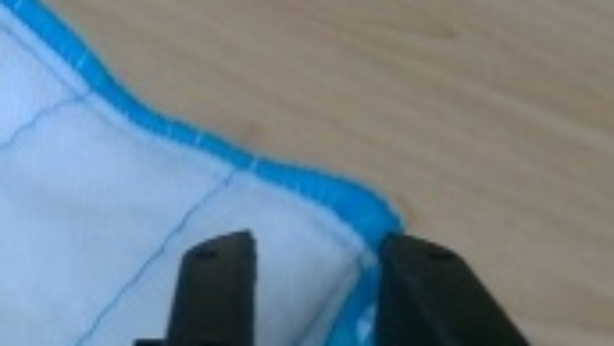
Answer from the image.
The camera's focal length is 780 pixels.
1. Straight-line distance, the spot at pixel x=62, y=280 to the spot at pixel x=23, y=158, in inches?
1.4 in
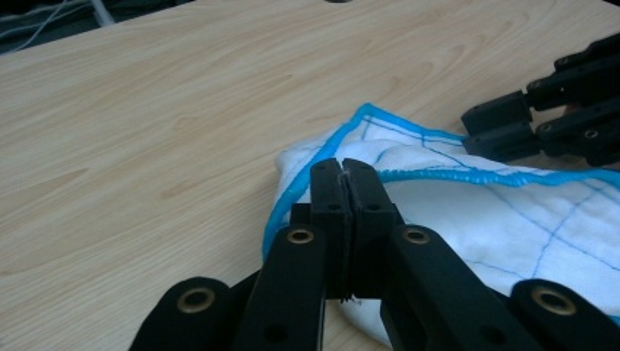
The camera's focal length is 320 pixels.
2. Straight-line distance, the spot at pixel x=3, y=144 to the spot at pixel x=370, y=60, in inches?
12.0 in
